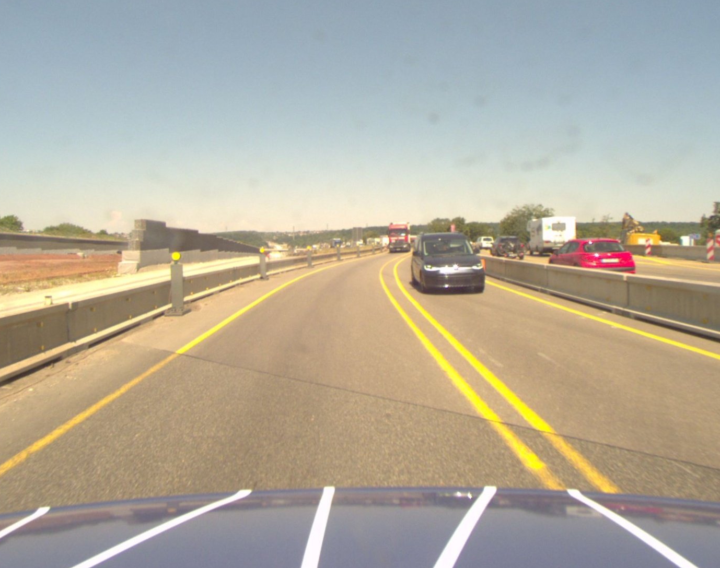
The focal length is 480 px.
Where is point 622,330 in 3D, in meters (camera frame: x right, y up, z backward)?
(4.73, -0.81, -9.08)

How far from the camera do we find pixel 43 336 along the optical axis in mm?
6327

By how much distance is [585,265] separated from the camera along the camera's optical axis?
50.4ft

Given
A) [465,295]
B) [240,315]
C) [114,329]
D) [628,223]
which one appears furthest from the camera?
[628,223]

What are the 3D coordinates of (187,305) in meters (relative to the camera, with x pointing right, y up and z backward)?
(-4.79, -0.57, -12.91)

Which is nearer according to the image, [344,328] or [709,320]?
[709,320]

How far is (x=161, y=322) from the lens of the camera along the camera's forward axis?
1070cm

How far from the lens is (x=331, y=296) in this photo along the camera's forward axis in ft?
50.0

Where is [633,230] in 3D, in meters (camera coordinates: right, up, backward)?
(27.87, 5.66, -50.58)

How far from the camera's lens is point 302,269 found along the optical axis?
31473 mm

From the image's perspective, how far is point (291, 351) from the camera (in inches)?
301

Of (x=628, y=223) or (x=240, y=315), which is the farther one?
(x=628, y=223)

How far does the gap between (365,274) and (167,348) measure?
1726 cm

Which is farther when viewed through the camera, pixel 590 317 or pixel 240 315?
pixel 240 315

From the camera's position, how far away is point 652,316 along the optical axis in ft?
28.2

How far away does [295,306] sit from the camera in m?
12.9

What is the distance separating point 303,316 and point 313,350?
3.45 m

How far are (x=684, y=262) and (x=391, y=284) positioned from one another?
61.2 feet

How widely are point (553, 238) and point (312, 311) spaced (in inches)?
1097

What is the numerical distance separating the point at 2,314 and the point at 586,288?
1567 centimetres

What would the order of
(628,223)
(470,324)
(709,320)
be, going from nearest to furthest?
(709,320), (470,324), (628,223)

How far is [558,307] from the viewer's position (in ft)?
39.2

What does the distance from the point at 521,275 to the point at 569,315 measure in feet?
15.9
